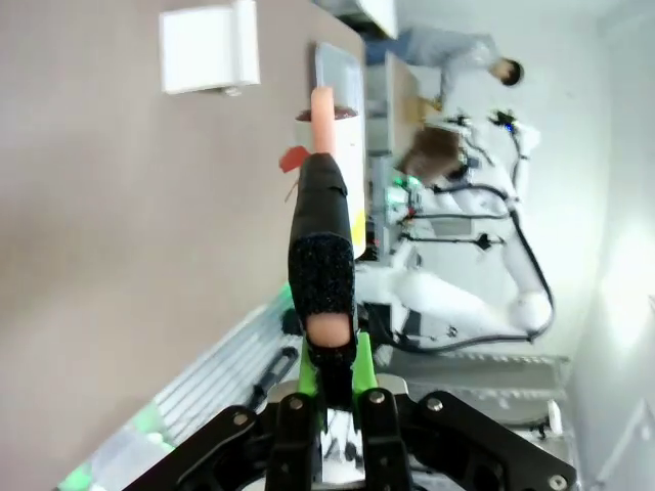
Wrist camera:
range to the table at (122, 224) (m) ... 0.34
